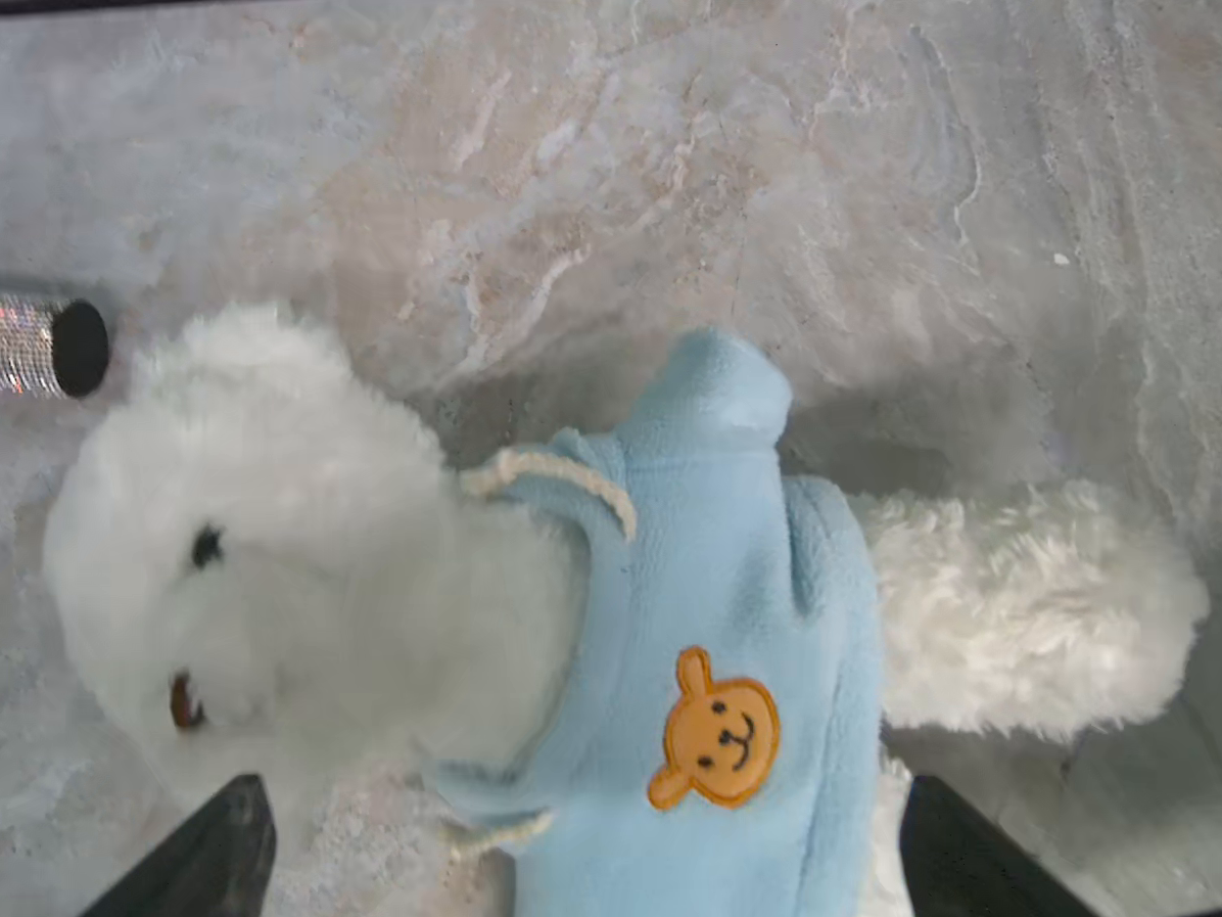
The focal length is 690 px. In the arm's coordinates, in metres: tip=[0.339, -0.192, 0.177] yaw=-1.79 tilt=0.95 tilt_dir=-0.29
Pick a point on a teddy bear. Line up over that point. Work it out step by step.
Teddy bear: at (277, 521)
Where the gripper would land: (545, 802)
Gap right in the image ≈ -0.072 m
Gap up in the image ≈ 0.062 m
Image right, in the arm's axes = (cos(yaw), sin(yaw)) = (cos(-1.79), sin(-1.79)) = (-0.217, -0.976)
Image up, in the arm's axes = (-sin(yaw), cos(yaw)) = (0.976, -0.217)
Move = gap right × image right + gap up × image up = -0.072 × (-0.217, -0.976) + 0.062 × (0.976, -0.217) = (0.076, 0.057) m
New position = tip + move = (0.339, -0.192) + (0.076, 0.057) = (0.415, -0.135) m
Length of the move = √(0.076² + 0.057²) = 0.095 m
Lined up already (within 0.02 m)? 0.095 ≥ 0.02, so no
